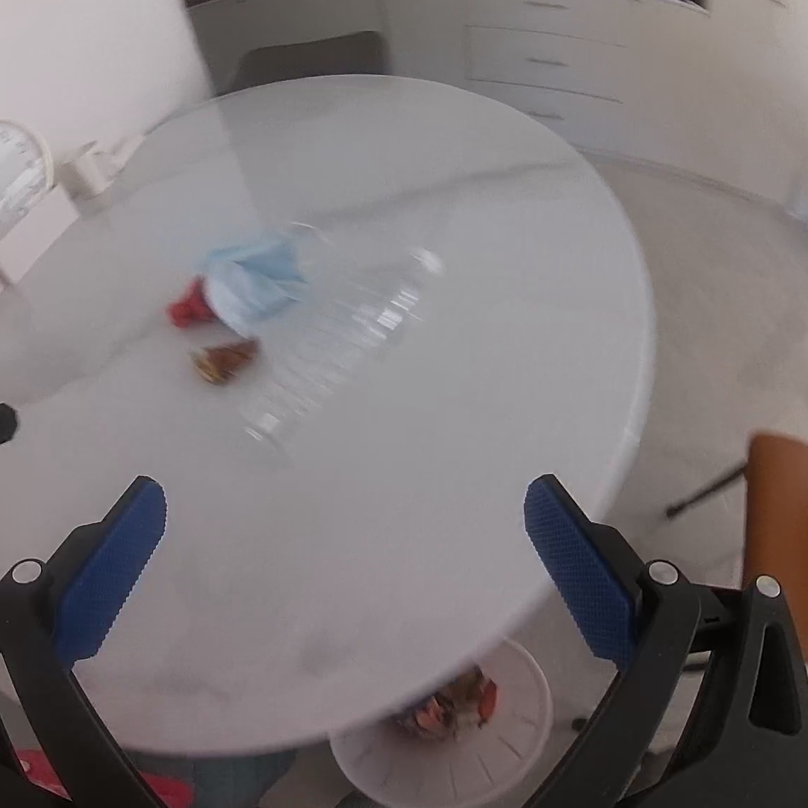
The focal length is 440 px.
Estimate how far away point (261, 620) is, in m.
0.259
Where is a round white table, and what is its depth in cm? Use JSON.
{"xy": [487, 458], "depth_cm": 30.3}
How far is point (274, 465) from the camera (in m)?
0.332
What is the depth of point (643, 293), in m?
0.362
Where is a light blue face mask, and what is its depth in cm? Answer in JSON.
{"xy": [254, 285], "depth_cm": 40.7}
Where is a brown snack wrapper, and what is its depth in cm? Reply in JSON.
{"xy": [225, 359], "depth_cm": 39.0}
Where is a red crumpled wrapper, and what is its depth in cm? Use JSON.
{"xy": [188, 310], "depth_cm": 43.3}
